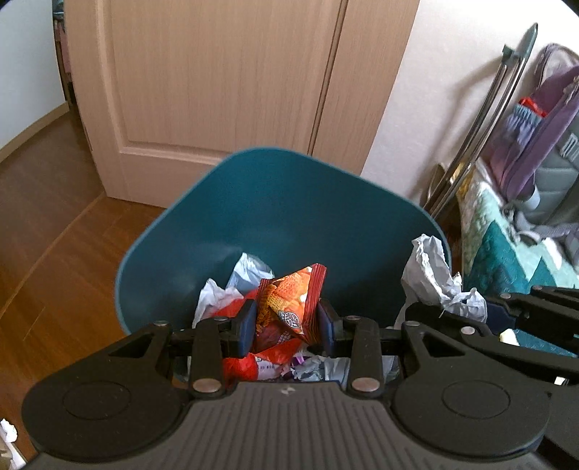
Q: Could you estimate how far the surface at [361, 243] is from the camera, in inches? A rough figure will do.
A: Approx. 11 in.
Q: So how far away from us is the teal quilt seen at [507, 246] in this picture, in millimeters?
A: Approx. 352 mm.
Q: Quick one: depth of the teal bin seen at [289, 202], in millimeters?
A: Approx. 299 mm.
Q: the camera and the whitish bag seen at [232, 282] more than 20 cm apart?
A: Yep.
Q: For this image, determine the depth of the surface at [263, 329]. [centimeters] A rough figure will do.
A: Approx. 14 cm.
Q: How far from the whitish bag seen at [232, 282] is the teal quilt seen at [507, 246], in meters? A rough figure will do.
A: Approx. 0.44 m.
